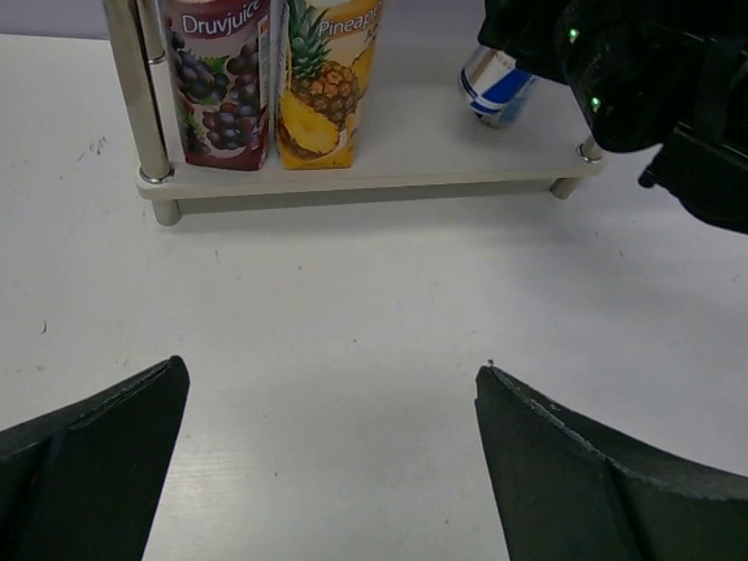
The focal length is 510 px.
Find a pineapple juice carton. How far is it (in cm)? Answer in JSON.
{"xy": [327, 35], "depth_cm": 35.5}
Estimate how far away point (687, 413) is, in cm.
50.2
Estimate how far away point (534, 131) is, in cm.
55.9
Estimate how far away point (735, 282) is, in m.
0.590
